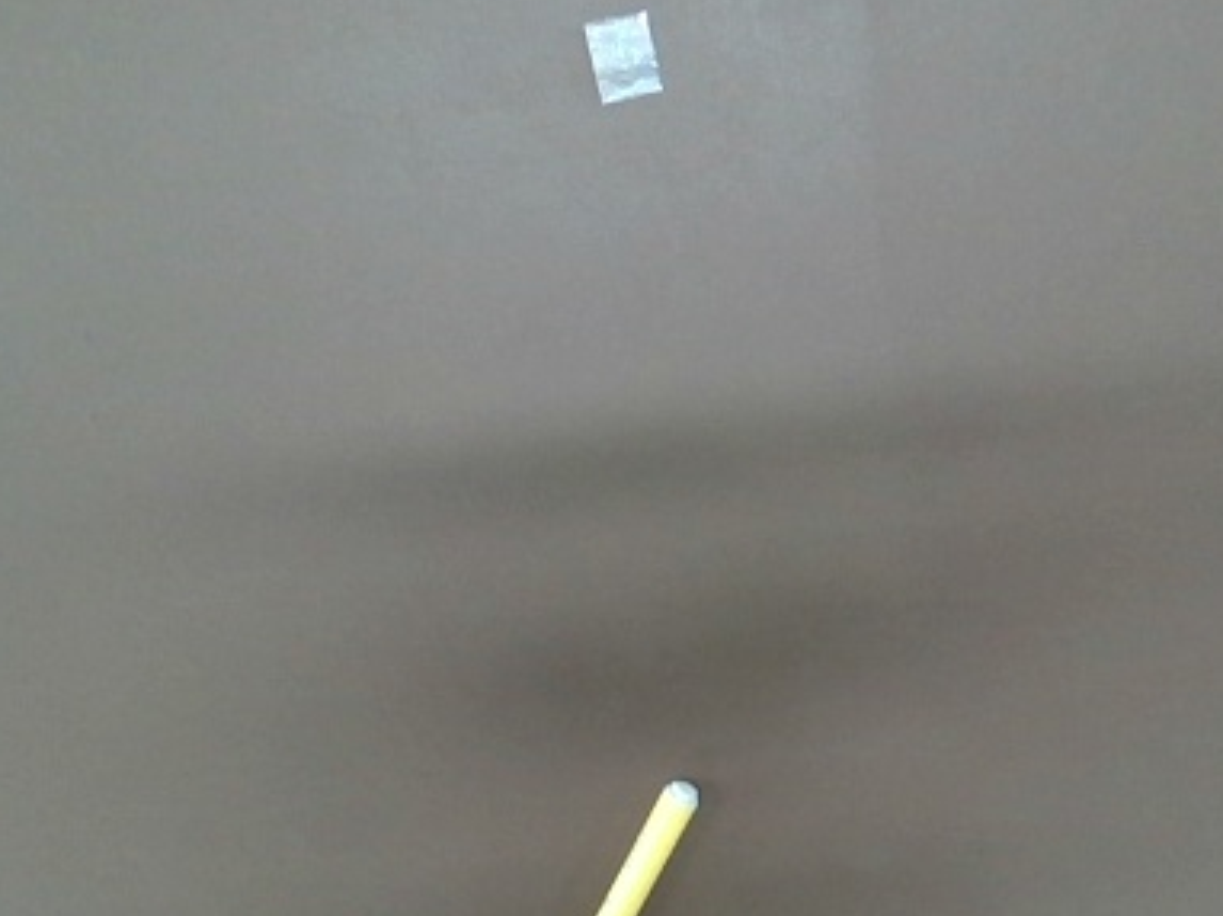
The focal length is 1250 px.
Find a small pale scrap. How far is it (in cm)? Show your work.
Location: (619, 40)
Edge pixels: (614, 16), (633, 97)
Apparent span = √((633 - 614)² + (97 - 16)²) = 83 px
True span ≈ 3.0 cm
Distance from the camera = focal length × true span / apparent span = 1250 × 3.0 / 83 = 45.2 cm
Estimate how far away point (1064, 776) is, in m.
0.538
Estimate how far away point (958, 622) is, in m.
0.521
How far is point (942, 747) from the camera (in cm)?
53.4
